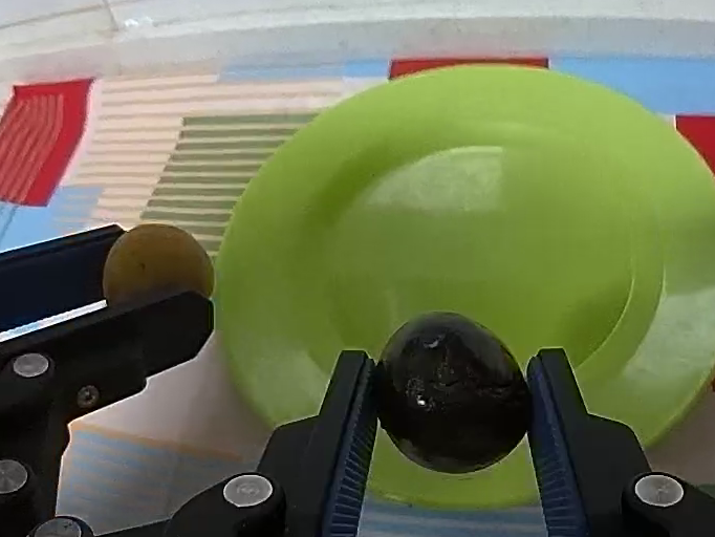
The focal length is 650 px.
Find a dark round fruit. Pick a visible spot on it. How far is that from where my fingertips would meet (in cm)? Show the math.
Where the fingertips would meet: pixel (456, 373), depth ≈ 12.9 cm
Dark round fruit: pixel (450, 389), depth ≈ 9.9 cm
Forward = object depth - fingertip depth = 9.9 - 12.9 = -3.0 cm
Right of the fingertips ≈ -0.1 cm
Down from the fingertips ≈ -0.6 cm
Distance = √(forward² + right² + down²) = √((-3.0)² + (-0.1)² + (-0.6)²) = 3.1 cm
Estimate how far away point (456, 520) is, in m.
0.206
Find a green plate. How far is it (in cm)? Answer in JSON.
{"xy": [525, 199], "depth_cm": 28.9}
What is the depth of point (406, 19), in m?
0.335
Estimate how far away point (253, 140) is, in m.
0.340
